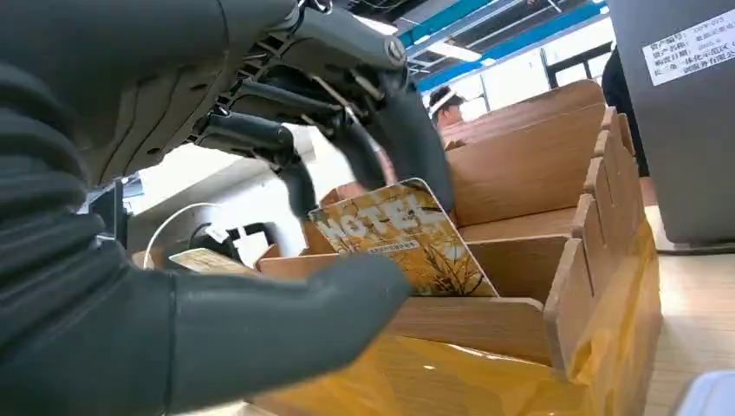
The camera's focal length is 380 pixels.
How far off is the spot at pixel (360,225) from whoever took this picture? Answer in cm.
11.7
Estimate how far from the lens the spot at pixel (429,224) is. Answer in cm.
10.2
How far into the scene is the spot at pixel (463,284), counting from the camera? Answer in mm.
111
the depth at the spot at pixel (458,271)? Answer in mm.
109
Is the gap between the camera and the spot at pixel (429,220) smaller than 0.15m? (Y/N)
Y.
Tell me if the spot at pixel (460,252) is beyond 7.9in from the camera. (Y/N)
N.
